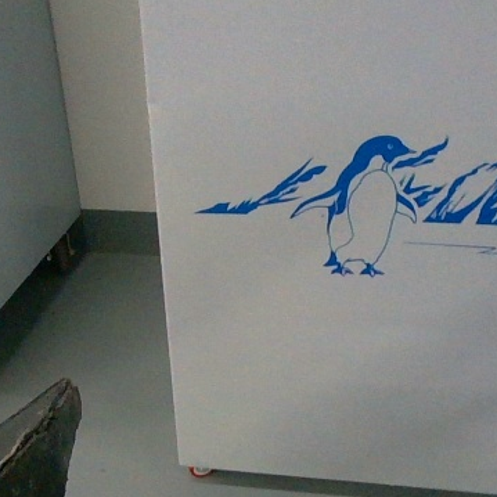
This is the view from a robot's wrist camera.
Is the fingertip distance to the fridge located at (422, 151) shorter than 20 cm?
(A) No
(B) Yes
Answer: A
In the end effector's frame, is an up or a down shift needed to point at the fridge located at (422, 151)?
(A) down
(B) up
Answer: A
